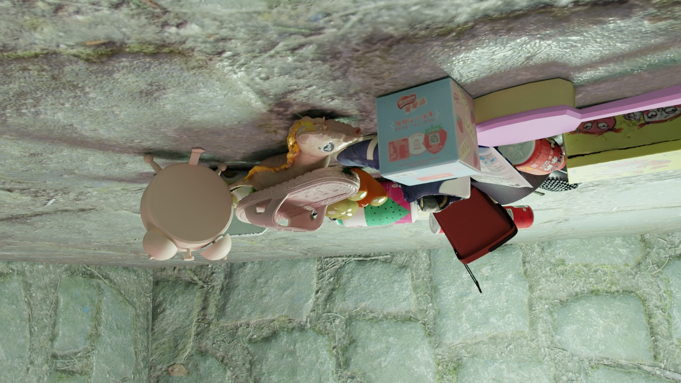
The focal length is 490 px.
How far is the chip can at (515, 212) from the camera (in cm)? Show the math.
Opposite edges: (429, 222), (534, 216)
Real size across the view ~ 22.0 cm
Size in pixels = sqrt((534 - 429)**2 + (222 - 216)**2) = 105 px
Distance from the camera = focal length * real size / size in pixels = 490 * 22.0 / 105 = 102.7 cm
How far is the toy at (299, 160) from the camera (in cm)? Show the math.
Opposite edges: (230, 189), (360, 129)
Real size across the view ~ 20.7 cm
Size in pixels = sqrt((360 - 230)**2 + (189 - 129)**2) = 143 px
Distance from the camera = focal length * real size / size in pixels = 490 * 20.7 / 143 = 70.9 cm
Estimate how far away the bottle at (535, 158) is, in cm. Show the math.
Opposite edges: (497, 147), (565, 165)
Real size across the view ~ 10.5 cm
Size in pixels = sqrt((565 - 497)**2 + (165 - 147)**2) = 70 px
Distance from the camera = focal length * real size / size in pixels = 490 * 10.5 / 70 = 73.5 cm
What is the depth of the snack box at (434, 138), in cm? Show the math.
Opposite edges: (430, 82), (430, 182)
Real size across the view ~ 11.4 cm
Size in pixels = 182 - 82 = 100 px
Distance from the camera = focal length * real size / size in pixels = 490 * 11.4 / 100 = 55.9 cm
